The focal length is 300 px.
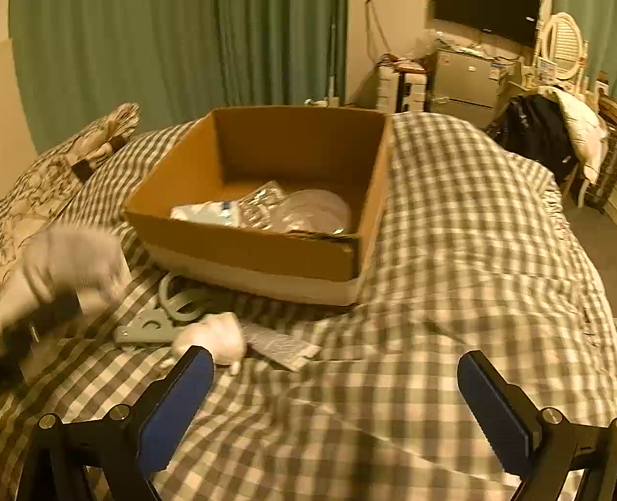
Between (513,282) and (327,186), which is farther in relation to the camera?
(327,186)

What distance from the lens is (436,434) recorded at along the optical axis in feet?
0.418

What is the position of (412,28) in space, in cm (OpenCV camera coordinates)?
(63.5, -147.4, 148.3)

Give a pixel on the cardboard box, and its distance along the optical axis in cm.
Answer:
(259,209), 35.4 cm

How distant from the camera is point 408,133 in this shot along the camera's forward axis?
356 mm

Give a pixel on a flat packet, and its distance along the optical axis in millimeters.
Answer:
(281,346), 238 millimeters

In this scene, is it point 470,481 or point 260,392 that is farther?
point 260,392

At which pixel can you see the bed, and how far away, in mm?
(434, 326), 191 mm

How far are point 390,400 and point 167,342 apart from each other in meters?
0.198

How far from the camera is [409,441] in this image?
0.425 ft

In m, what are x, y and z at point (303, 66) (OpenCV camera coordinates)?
(-0.067, -1.334, 1.884)

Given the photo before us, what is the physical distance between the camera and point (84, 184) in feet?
1.376

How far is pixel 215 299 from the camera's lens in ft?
0.960

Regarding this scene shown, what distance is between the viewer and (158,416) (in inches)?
2.53

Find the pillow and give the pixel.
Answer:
[22,209]

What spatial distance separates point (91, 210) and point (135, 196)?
22.0 centimetres

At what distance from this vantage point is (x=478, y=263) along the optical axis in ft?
0.768

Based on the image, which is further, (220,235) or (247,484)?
(220,235)

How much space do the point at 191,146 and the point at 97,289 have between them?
0.212 metres

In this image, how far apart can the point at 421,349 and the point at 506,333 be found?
0.062 metres

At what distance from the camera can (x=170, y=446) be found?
66mm
